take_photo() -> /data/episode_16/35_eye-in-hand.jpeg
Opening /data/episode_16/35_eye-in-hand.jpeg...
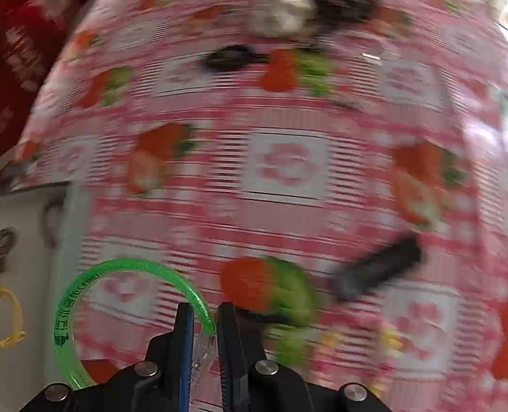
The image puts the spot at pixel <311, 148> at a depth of two hundred fifty-five millimetres.
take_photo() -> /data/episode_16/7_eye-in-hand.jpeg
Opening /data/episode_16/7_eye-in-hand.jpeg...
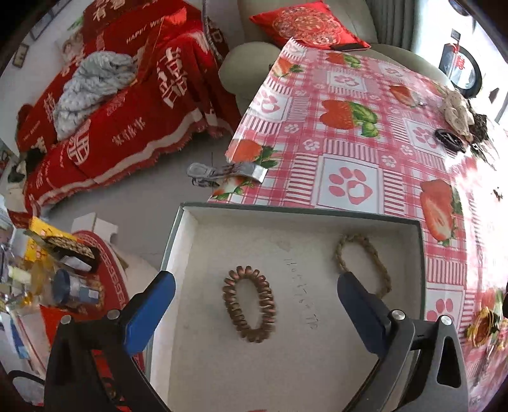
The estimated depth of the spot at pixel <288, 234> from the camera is one hundred sixty-seven millimetres.
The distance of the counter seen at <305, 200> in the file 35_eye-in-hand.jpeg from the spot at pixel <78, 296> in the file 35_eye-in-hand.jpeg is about one hundred eighty-one millimetres.
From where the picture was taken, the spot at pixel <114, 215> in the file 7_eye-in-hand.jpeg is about nine hundred forty-nine millimetres away.
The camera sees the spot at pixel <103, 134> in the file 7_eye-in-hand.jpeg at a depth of seven hundred four millimetres.
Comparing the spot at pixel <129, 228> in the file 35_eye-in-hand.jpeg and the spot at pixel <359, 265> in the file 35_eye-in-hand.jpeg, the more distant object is the spot at pixel <129, 228> in the file 35_eye-in-hand.jpeg.
